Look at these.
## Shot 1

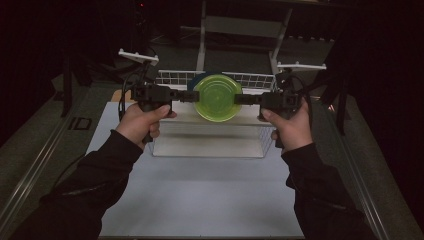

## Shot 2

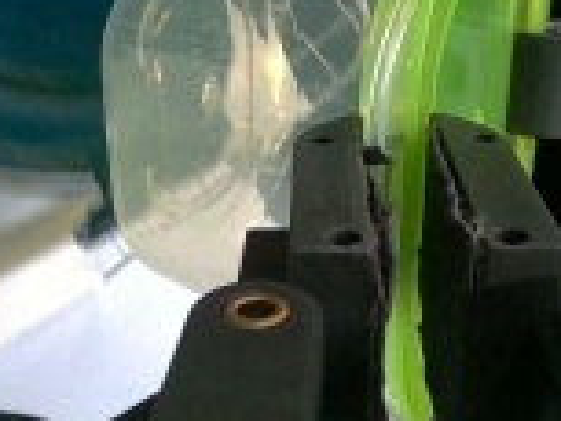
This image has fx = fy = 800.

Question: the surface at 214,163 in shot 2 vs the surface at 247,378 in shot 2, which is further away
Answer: the surface at 214,163 in shot 2

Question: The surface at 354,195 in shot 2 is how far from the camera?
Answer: ~0.09 m

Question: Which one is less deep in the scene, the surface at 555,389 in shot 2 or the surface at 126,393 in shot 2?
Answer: the surface at 555,389 in shot 2

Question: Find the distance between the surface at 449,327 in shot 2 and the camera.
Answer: ~0.09 m

